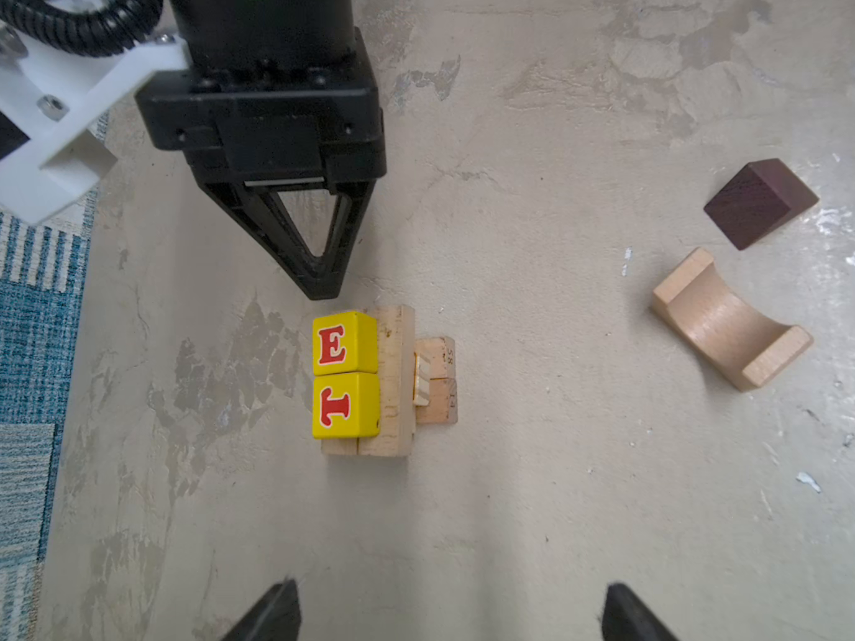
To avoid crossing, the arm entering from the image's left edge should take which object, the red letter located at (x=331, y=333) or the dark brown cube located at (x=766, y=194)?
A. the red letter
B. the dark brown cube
A
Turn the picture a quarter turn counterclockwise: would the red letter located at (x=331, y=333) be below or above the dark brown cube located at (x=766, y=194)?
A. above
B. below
B
